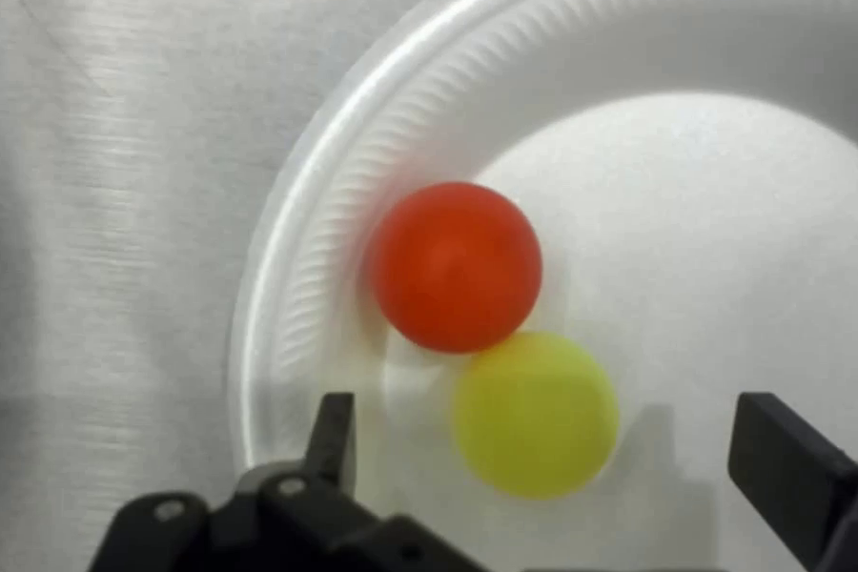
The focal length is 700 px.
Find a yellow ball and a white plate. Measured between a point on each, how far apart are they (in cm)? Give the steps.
Yellow ball: pixel (536, 415), depth ≈ 16.8 cm
White plate: pixel (773, 269), depth ≈ 18.1 cm
Difference across the image ≈ 7.3 cm
Depth difference = 18.1 - 16.8 = 1.3 cm
Straight-line distance = √(difference across the image² + depth difference²) = √(7.3² + 1.3²) = 7.4 cm
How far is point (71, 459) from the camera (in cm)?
19.7
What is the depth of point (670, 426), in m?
0.190
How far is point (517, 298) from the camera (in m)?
0.155
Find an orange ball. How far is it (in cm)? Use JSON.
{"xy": [456, 266], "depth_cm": 15.2}
